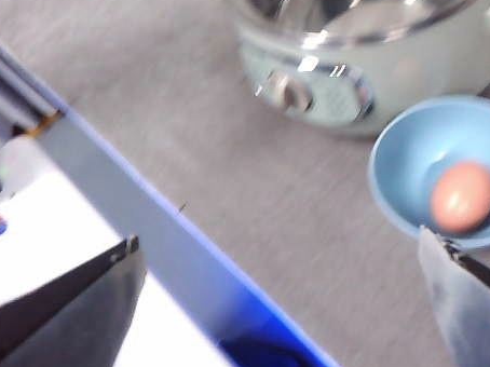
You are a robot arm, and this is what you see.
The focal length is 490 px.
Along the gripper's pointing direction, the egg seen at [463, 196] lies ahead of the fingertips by 20 cm.
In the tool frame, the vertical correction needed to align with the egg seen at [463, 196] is 8 cm down.
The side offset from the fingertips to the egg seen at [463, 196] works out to 13 cm right.
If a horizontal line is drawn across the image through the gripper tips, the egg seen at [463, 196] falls above it.
